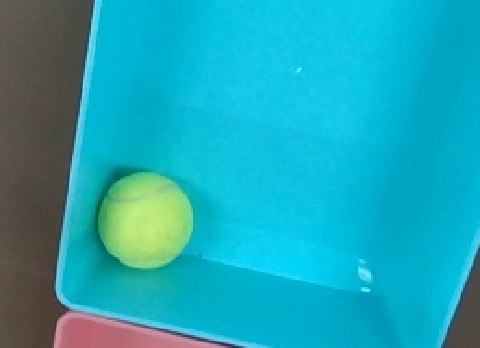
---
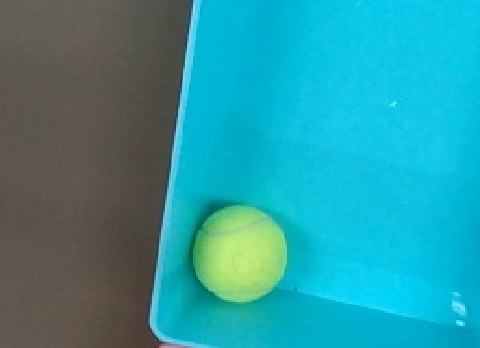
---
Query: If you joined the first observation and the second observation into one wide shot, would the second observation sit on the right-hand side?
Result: no
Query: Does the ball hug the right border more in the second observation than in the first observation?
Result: yes
